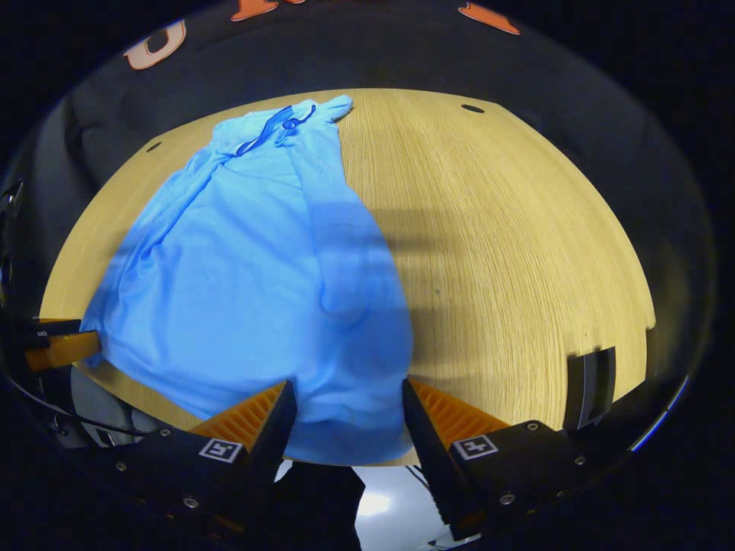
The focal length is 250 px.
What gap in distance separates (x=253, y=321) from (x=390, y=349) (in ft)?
0.304

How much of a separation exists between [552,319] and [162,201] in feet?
1.394

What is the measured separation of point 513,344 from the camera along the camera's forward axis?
14.6 cm

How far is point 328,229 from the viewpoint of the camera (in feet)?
0.598

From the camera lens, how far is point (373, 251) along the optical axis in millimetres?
177

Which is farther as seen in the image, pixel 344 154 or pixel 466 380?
pixel 344 154

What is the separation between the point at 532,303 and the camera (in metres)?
0.161

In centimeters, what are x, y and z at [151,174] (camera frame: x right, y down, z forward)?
(-39.9, -22.4, 28.9)

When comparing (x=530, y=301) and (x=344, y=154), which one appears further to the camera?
(x=344, y=154)

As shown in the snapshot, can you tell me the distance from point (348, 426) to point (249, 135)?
0.393 metres

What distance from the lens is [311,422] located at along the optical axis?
121 mm

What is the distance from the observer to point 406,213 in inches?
8.01

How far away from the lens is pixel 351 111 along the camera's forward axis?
340mm

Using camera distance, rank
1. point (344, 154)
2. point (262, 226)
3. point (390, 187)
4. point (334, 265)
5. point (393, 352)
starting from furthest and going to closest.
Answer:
point (344, 154) > point (390, 187) > point (262, 226) > point (334, 265) > point (393, 352)

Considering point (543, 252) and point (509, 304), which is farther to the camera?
point (543, 252)

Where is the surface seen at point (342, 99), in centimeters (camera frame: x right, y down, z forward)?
(-3.2, -34.1, 31.8)

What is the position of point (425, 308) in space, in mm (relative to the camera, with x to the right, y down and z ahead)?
(39, 24, 161)

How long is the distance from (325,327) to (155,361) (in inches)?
5.65

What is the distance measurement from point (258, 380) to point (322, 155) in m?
0.253

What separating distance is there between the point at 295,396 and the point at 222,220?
0.183m

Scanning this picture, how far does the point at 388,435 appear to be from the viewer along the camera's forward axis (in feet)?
0.386

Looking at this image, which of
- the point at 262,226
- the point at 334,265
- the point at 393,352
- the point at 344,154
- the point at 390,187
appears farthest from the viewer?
the point at 344,154

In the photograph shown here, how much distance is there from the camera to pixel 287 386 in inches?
4.88
